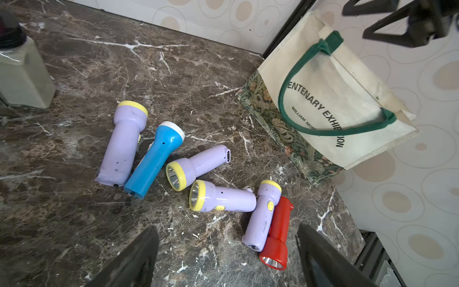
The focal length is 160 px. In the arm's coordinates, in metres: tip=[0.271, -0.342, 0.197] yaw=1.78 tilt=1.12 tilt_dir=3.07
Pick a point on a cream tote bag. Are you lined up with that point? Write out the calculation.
Cream tote bag: pixel (347, 100)
Where the gripper would land if lowered vertically: (162, 246)
Offset right in the picture: about 0.231 m
Offset up in the picture: about 0.203 m
Picture right, in the arm's axes = (cos(yaw), sin(yaw)) = (cos(1.78), sin(1.78)) = (-0.208, 0.978)
Picture up, in the arm's axes = (-sin(yaw), cos(yaw)) = (-0.978, -0.208)
Move = offset right * picture right + offset up * picture up = 0.231 * (-0.208, 0.978) + 0.203 * (-0.978, -0.208) = (-0.247, 0.184) m
New position = tip + move = (0.271, -0.342) + (-0.247, 0.184) = (0.024, -0.158) m
Distance to move = sqrt((-0.247)^2 + 0.184^2) = 0.308 m
Lined up (within 0.02 m)? 0.308 >= 0.02, so no
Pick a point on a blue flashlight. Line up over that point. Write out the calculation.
Blue flashlight: pixel (155, 158)
Where the gripper would land if lowered vertically: (162, 246)
Offset right in the picture: about -0.040 m
Offset up in the picture: about 0.105 m
Picture right, in the arm's axes = (cos(yaw), sin(yaw)) = (cos(1.78), sin(1.78)) = (-0.208, 0.978)
Picture up, in the arm's axes = (-sin(yaw), cos(yaw)) = (-0.978, -0.208)
Move = offset right * picture right + offset up * picture up = -0.040 * (-0.208, 0.978) + 0.105 * (-0.978, -0.208) = (-0.094, -0.061) m
New position = tip + move = (0.271, -0.342) + (-0.094, -0.061) = (0.177, -0.403) m
Distance to move = sqrt((-0.094)^2 + (-0.061)^2) = 0.112 m
Lined up before moving (within 0.02 m)? 0.112 >= 0.02, so no
